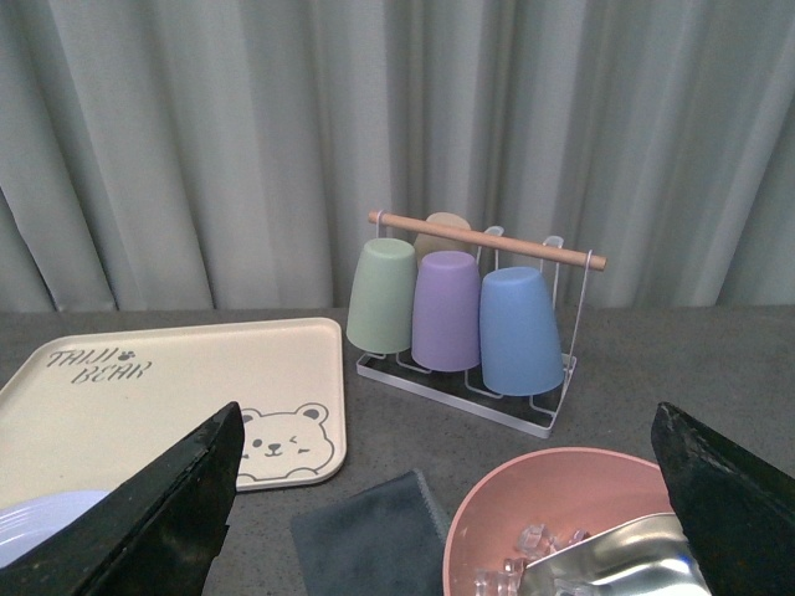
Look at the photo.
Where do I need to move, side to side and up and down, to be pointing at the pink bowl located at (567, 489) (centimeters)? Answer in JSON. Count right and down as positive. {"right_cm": 11.3, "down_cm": 22.3}
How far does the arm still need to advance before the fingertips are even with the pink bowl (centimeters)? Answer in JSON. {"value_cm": 16.4}
